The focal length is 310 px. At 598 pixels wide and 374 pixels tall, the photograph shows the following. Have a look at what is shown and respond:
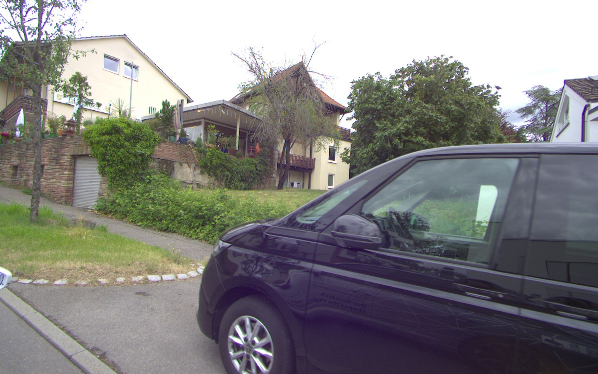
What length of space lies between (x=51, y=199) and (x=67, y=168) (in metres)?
1.48

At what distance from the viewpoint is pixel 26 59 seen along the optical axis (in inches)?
234

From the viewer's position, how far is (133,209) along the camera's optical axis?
9417 millimetres

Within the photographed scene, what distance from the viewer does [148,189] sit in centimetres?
962

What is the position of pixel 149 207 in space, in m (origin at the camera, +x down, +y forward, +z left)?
(0.31, 8.10, 3.96)

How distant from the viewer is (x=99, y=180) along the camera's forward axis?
1156 cm

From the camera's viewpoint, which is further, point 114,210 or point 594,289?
point 114,210

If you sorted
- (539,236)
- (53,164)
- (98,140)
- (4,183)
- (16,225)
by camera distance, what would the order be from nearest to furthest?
(539,236), (16,225), (98,140), (53,164), (4,183)

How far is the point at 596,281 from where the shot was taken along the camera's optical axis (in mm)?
2242

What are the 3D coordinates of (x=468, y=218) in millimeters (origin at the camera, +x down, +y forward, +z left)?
(116, 1638, -896)

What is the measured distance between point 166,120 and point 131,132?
1676 mm

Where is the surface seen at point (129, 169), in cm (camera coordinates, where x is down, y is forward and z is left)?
(-89, 1072, 596)

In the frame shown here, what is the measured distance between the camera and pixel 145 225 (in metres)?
8.84

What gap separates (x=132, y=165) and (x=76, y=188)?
366cm

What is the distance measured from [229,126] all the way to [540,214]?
18571 mm

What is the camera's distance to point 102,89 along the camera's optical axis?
75.6ft

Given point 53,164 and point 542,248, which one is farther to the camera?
point 53,164

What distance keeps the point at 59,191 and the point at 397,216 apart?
47.0 ft

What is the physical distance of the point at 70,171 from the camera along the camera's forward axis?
1236 centimetres

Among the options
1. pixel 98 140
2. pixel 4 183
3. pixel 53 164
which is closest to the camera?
pixel 98 140

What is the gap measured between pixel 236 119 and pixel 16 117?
54.1 ft

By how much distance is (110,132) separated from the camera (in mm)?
10331

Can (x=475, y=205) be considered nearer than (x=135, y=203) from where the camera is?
Yes
